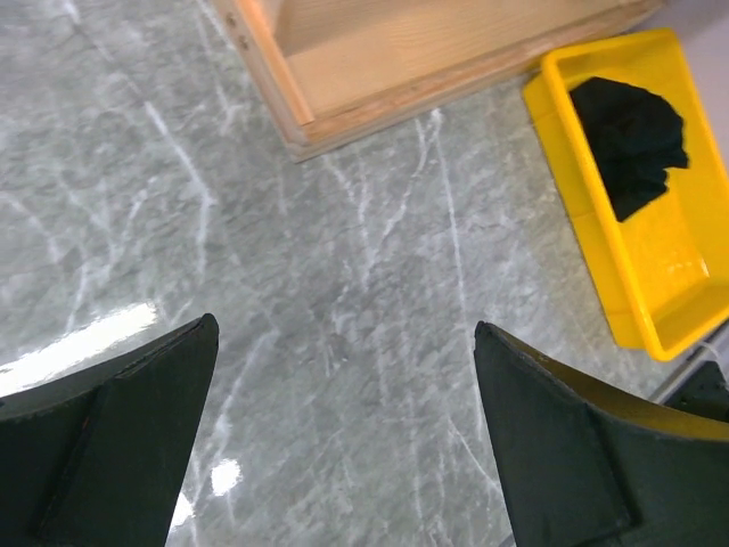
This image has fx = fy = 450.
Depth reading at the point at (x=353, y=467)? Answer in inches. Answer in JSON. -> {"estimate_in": 16.2}
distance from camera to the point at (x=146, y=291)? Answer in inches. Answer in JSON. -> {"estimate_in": 14.3}
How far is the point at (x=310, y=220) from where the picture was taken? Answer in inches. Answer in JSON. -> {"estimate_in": 16.6}
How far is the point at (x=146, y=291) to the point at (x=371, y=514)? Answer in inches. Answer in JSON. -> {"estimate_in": 11.2}
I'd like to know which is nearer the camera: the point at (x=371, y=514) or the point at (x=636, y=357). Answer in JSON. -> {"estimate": "point at (x=371, y=514)"}
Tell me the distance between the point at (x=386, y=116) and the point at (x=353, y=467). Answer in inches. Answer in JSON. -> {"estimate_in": 13.0}
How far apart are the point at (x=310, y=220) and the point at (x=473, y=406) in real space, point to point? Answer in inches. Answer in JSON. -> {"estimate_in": 10.0}
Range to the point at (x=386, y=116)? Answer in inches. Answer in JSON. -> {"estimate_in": 16.6}
